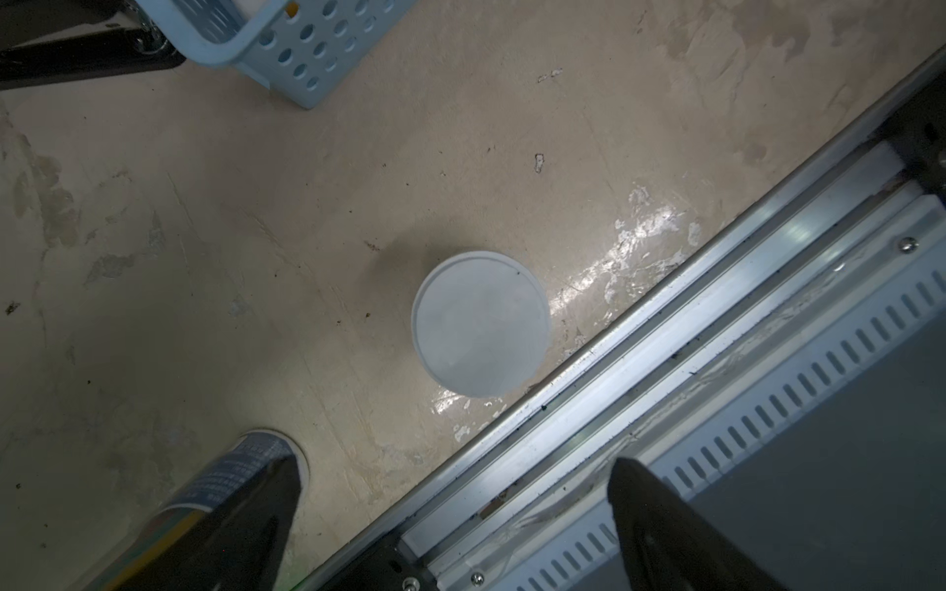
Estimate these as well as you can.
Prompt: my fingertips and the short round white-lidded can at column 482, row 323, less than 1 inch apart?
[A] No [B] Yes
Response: A

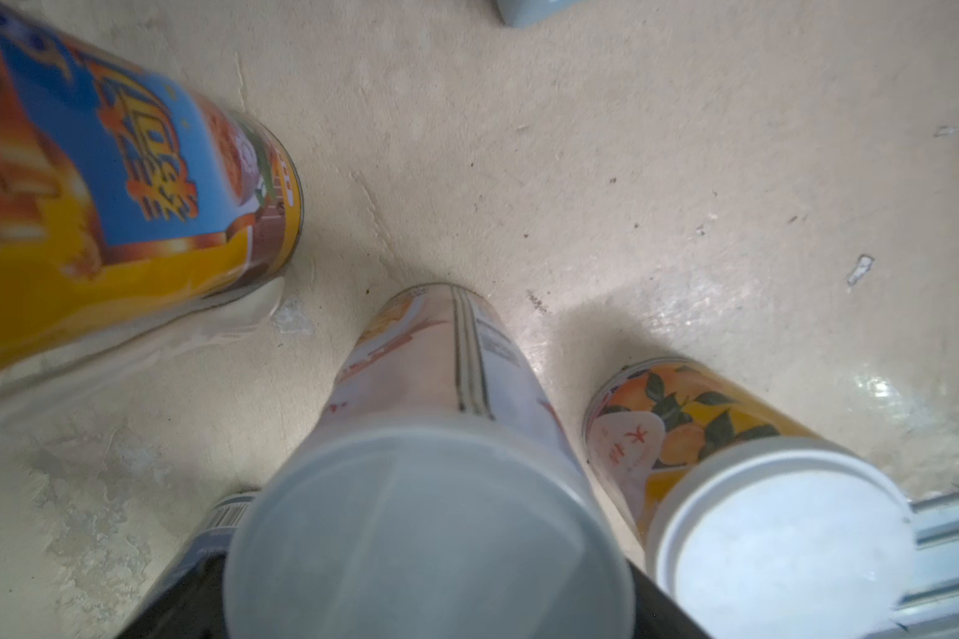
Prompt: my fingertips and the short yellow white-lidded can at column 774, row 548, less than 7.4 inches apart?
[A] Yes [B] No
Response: A

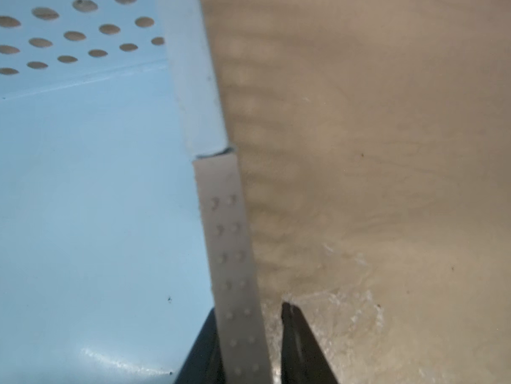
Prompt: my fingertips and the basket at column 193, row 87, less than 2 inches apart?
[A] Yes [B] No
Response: B

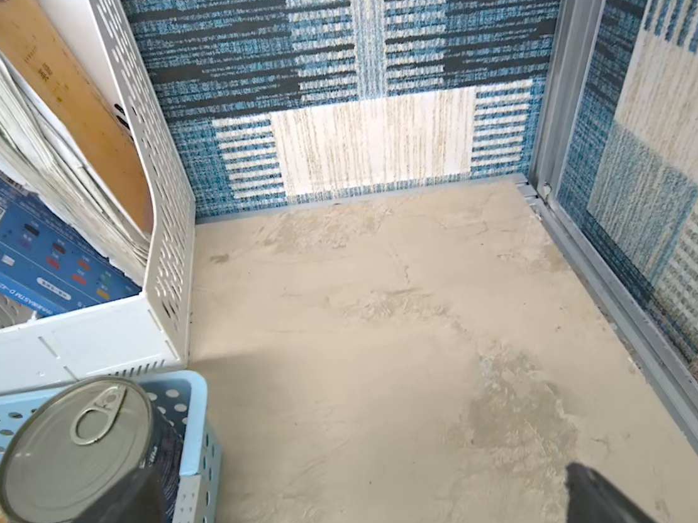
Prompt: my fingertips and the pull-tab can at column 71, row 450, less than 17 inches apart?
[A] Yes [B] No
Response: A

